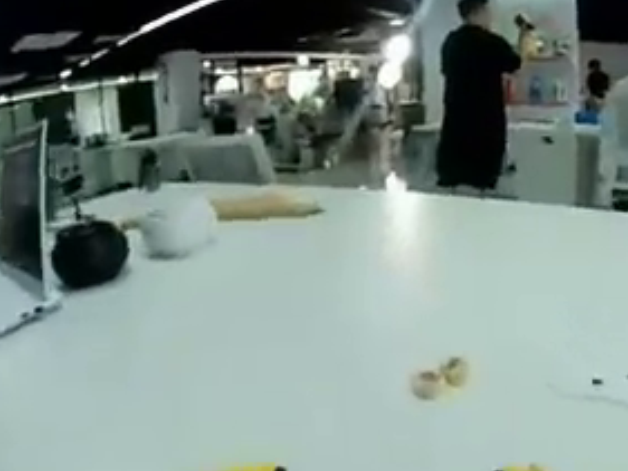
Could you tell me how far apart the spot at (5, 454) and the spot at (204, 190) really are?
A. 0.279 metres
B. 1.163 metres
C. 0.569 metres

B. 1.163 metres

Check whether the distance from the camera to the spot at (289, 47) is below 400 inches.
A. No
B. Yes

B. Yes

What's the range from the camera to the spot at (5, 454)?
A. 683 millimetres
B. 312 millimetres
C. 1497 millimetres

B. 312 millimetres

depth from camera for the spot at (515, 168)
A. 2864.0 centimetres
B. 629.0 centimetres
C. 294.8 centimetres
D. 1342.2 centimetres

C. 294.8 centimetres

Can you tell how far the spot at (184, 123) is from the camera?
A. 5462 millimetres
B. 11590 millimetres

A. 5462 millimetres

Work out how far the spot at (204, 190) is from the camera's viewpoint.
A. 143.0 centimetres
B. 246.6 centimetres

A. 143.0 centimetres

